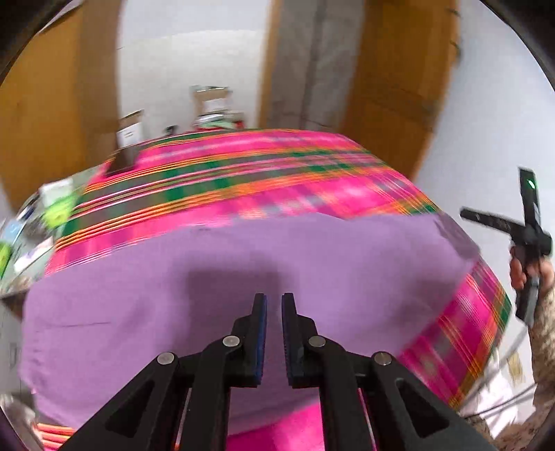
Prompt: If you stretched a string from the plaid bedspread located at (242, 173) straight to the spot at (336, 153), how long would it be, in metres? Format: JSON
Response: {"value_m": 0.289}

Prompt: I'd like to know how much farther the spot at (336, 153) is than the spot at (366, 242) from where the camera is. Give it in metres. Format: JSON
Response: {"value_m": 0.268}

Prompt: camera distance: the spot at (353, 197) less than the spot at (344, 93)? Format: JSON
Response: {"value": true}

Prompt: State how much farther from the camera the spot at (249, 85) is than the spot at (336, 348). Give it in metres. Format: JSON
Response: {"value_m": 1.019}

